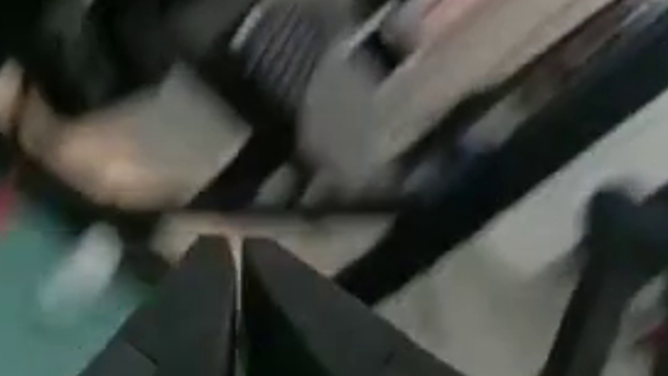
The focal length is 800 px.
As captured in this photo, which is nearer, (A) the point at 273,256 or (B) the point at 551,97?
(A) the point at 273,256

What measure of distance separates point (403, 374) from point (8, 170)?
60.1 centimetres

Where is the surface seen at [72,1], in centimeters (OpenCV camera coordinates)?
(-10.8, -7.7, 31.3)

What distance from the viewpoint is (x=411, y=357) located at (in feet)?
0.243

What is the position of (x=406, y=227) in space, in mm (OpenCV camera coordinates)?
(52, 30, 647)

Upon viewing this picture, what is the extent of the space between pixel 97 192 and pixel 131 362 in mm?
588

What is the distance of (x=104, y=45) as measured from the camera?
32.8 centimetres

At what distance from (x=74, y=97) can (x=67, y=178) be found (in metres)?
0.310

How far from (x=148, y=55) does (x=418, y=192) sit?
1.116ft

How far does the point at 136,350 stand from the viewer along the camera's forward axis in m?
0.071

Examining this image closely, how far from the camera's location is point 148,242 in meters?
0.667

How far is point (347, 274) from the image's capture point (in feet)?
2.197

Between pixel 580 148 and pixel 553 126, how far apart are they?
26 millimetres

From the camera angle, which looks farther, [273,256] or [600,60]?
[600,60]

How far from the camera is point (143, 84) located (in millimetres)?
333

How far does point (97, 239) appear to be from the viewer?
0.566 metres

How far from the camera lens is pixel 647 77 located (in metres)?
0.599

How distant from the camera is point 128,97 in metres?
0.336

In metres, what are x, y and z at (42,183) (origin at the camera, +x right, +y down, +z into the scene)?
(-0.235, -0.003, 0.614)

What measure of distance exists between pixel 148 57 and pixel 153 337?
10.76 inches
